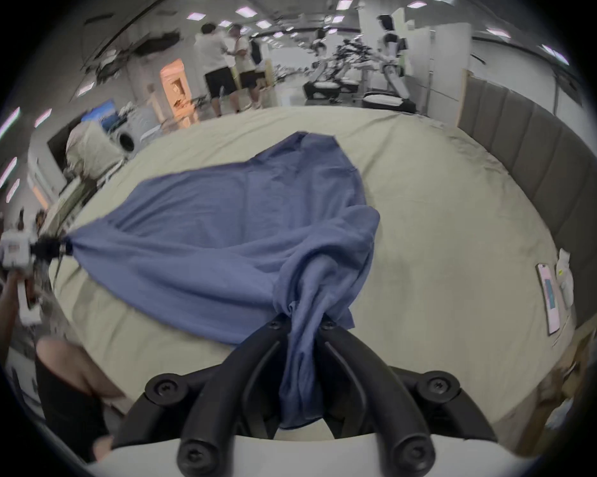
- distance camera point column 157, row 139
- 86.4 cm
- distance camera point column 308, row 188
- 26.1 cm
- distance camera point column 270, row 226
- 22.8 cm
- distance camera point column 433, row 336
- 14.4 cm
- distance camera point column 172, row 108
- 486.0 cm
- distance camera point column 247, row 89
- 235.8 cm
- I need the actual distance from point column 172, row 108 to point column 247, row 89, not the on-screen one.
- 553.5 cm
